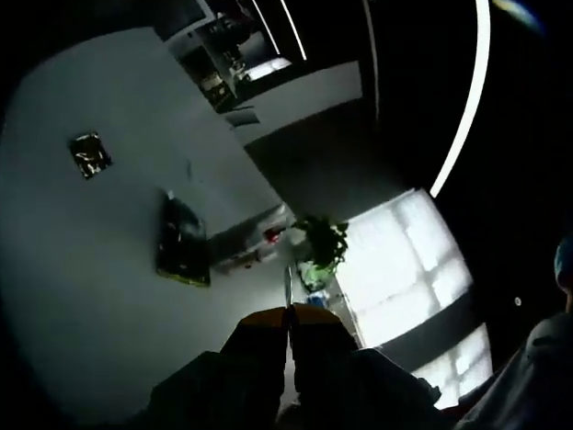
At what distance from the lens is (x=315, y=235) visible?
1.167m

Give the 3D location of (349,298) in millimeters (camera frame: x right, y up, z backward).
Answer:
(824, -1085, -2289)

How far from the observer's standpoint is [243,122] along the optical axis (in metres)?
1.697

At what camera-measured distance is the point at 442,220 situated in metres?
2.229

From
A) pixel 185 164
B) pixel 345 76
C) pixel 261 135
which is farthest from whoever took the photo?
pixel 261 135

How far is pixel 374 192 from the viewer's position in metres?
2.686

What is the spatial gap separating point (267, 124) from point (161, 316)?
2985 millimetres

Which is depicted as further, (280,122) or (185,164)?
(280,122)

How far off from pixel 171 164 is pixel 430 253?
294.5cm

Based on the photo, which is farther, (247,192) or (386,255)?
(386,255)

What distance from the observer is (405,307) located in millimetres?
1979

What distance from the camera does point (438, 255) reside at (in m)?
2.078

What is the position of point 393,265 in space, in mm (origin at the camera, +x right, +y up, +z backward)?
(1426, -671, -2276)

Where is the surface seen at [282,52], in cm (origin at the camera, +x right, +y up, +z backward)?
(-13.5, 494.6, -443.0)

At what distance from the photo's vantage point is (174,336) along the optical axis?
0.189 m

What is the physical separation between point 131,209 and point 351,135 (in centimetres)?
355.6

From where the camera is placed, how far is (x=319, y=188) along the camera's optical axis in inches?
116.21

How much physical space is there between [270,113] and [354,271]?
2.530m

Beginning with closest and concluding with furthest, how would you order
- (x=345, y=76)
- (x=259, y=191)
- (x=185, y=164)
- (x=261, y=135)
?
(x=185, y=164) < (x=259, y=191) < (x=345, y=76) < (x=261, y=135)

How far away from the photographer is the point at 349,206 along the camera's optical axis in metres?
2.724

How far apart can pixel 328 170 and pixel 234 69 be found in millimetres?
3726

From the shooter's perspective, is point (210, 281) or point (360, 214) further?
point (360, 214)

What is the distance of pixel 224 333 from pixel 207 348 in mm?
60
